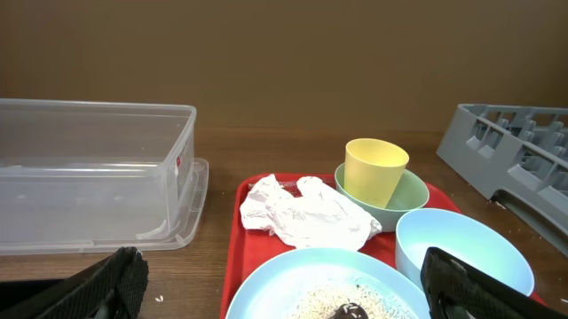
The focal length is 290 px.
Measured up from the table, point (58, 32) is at 170 mm.
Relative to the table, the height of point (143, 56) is 136 mm.
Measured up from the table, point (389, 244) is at 0 mm.
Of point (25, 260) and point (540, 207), point (540, 207) is higher.
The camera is 253 mm above the table.
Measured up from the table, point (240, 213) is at 18 mm.
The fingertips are 176 mm off the table.
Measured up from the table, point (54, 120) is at 74 mm.
